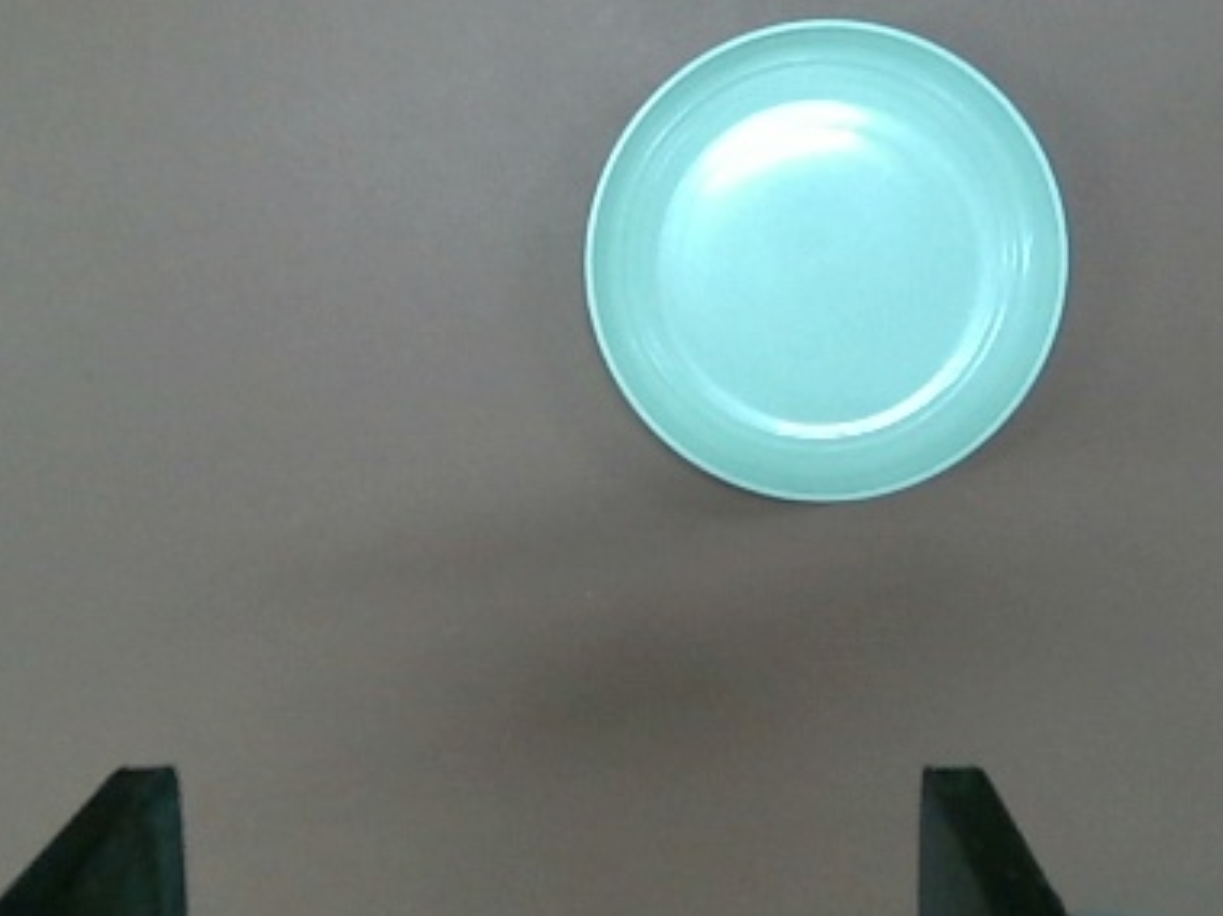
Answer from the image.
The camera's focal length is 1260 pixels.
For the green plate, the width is 7.7 inches.
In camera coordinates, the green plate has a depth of 20.8 inches.
